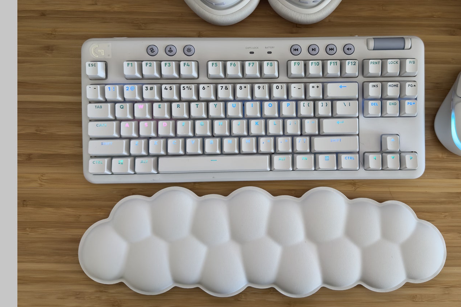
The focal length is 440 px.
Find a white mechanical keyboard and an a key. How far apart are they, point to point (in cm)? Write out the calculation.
White mechanical keyboard: pixel (253, 108), depth: about 47.7 cm
A key: pixel (214, 164), depth: about 48.2 cm
Offset in the image plane: about 7.5 cm
Depth offset = 48.2 - 47.7 = 0.5 cm
Straight-line distance = sqrt(offset in the image plane^2 + depth offset^2) = sqrt(7.5^2 + 0.5^2) = 7.5 cm
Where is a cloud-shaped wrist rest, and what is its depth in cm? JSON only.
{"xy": [260, 244], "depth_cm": 48.4}
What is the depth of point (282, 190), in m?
0.510
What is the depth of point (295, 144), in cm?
48.1
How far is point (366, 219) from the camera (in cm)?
49.0
